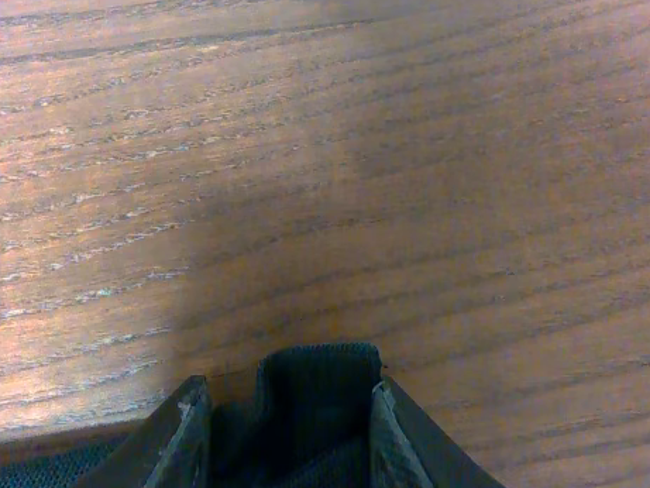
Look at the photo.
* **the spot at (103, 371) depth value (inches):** 3.9
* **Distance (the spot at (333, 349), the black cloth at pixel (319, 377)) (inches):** 0.3
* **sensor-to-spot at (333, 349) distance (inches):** 3.9
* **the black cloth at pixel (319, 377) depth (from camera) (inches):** 3.9
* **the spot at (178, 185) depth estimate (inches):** 4.1
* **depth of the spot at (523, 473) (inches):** 4.0
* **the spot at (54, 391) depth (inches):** 3.8
